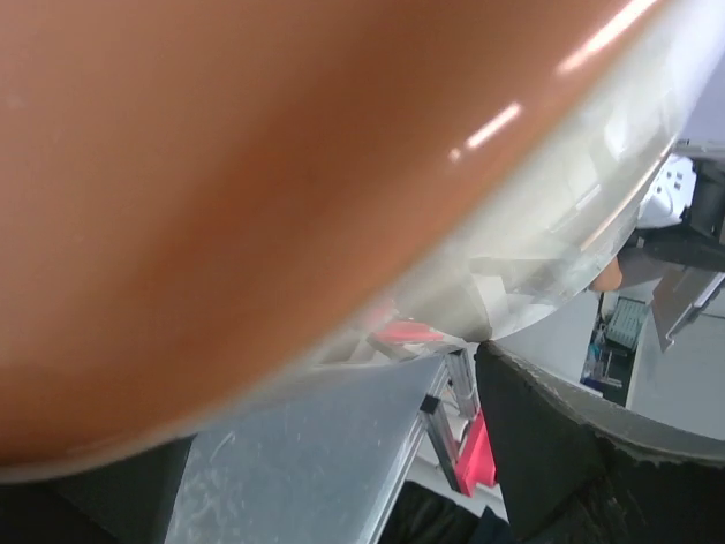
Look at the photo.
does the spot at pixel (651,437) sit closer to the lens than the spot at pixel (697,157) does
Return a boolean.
true
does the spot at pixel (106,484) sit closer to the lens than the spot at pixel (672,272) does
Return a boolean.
true
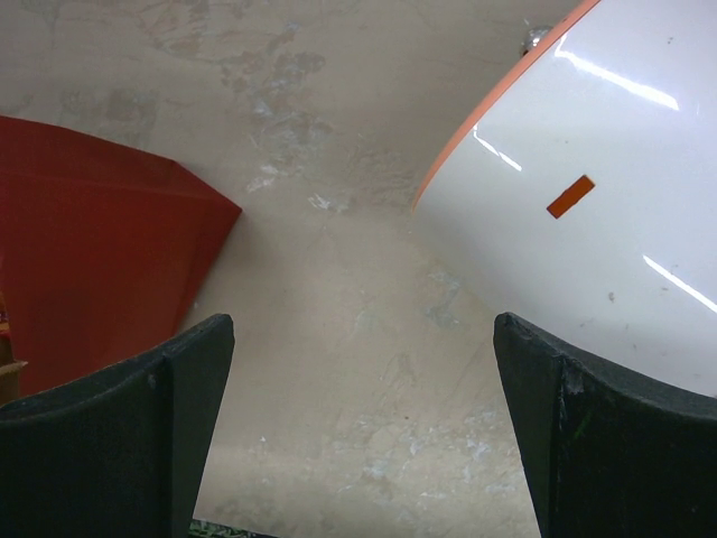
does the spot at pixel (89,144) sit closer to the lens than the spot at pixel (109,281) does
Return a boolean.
false
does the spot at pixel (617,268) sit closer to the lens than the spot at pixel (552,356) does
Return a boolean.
false
